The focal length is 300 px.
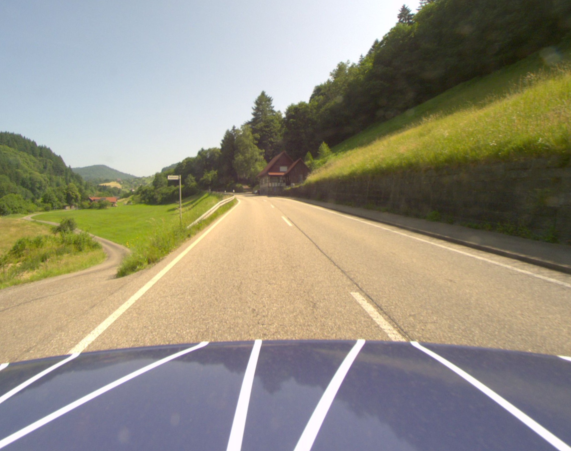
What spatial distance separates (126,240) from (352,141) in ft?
164

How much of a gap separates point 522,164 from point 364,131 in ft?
235

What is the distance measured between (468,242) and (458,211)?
2.61 meters

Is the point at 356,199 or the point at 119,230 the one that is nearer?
the point at 356,199

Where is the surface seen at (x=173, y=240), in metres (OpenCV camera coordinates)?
(-3.12, 0.41, 8.22)

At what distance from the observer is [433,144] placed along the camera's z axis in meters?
13.6

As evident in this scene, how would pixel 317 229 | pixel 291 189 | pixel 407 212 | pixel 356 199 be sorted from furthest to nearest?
pixel 291 189 → pixel 356 199 → pixel 407 212 → pixel 317 229

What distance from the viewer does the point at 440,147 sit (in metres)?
13.0

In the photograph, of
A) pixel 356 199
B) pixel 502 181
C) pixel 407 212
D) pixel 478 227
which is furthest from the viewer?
pixel 356 199

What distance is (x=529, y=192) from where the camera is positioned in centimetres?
817

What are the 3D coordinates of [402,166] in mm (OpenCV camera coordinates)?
(5567, -2853, 14893)

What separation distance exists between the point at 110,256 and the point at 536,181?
30.3 metres

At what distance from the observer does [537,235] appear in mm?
7916

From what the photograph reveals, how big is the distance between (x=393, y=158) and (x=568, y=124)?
365 inches

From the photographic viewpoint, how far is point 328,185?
29.7m

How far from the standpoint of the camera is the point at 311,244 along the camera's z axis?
907 centimetres

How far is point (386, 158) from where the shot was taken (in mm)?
17658

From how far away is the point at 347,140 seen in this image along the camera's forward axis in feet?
251

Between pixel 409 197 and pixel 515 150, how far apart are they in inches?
219

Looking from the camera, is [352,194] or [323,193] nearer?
[352,194]

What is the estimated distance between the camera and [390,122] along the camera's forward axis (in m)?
66.1

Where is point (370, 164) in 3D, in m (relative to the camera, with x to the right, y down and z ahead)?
(5.20, -3.84, 19.06)

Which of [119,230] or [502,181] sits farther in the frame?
[119,230]
